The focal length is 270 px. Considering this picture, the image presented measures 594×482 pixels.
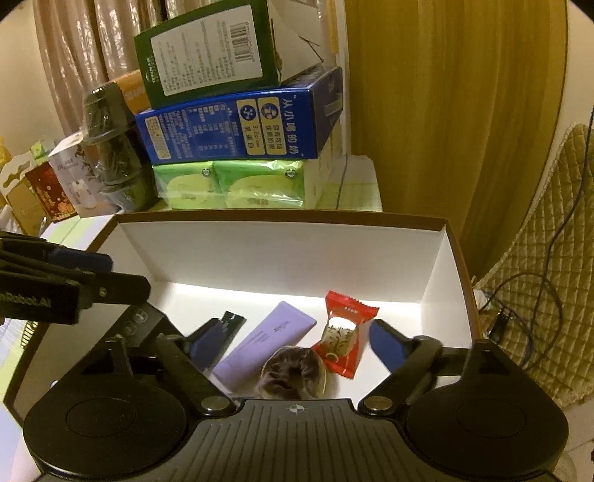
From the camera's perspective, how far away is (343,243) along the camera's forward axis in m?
0.233

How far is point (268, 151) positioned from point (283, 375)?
0.845 feet

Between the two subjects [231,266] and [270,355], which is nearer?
[270,355]

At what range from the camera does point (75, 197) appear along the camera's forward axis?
46.0 centimetres

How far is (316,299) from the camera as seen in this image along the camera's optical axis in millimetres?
295

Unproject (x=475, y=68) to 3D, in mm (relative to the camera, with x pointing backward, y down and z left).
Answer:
(-345, -351, -332)

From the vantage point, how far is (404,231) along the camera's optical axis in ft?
0.693

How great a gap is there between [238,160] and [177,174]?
0.111 meters

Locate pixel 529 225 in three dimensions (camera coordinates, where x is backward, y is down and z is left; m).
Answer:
(-0.454, -0.071, -0.519)

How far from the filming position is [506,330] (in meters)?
0.517

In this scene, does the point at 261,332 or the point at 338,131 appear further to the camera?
the point at 338,131

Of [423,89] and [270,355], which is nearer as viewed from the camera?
[270,355]

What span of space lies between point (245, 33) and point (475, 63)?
41.6 cm

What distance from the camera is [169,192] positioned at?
0.421 metres

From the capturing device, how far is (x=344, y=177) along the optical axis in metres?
0.465

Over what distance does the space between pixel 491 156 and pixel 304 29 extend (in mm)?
458

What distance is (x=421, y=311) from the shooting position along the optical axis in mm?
264
